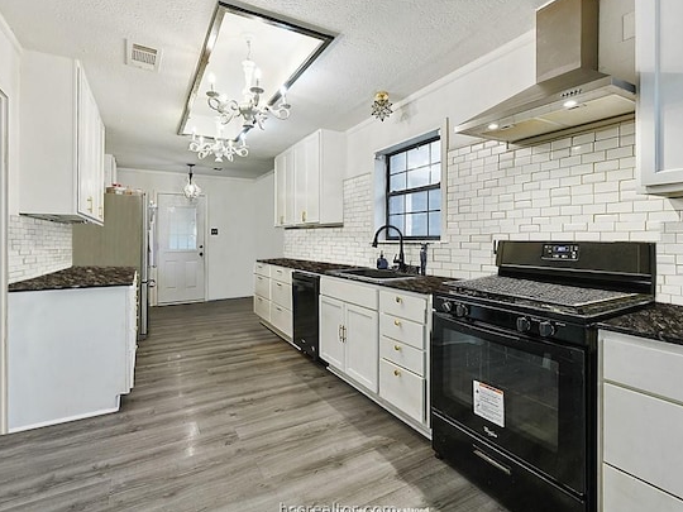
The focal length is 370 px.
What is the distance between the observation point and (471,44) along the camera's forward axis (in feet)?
7.57

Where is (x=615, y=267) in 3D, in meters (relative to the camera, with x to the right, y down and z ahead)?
(1.30, 0.05, 1.75)

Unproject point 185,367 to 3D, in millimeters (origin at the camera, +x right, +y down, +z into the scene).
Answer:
(-1411, 1001, 3297)

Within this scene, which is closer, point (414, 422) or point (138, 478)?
point (138, 478)

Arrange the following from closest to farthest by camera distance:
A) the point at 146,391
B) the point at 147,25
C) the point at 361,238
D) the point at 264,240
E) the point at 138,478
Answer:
the point at 138,478 → the point at 147,25 → the point at 146,391 → the point at 361,238 → the point at 264,240

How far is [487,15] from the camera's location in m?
2.01

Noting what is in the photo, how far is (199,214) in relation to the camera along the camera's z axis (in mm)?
6828

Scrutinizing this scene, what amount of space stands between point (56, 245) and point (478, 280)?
3.57m

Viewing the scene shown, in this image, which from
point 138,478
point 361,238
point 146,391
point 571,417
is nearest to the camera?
point 571,417

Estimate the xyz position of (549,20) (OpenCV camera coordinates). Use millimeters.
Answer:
(1085, -1230, 1904)

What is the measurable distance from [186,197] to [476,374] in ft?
20.5

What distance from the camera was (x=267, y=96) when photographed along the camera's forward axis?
324 centimetres

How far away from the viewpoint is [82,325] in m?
2.38

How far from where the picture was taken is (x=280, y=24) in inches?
81.2

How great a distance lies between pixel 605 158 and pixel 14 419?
362 centimetres

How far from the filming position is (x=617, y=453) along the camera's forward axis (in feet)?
4.09

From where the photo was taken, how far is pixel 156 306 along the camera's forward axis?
249 inches

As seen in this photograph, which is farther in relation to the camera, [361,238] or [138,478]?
[361,238]

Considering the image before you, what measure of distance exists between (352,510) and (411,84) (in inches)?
112

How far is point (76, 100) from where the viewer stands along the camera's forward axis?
2.56 metres

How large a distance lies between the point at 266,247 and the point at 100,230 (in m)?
3.47

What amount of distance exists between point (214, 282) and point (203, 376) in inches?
164

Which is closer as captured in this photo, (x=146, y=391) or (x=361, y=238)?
(x=146, y=391)
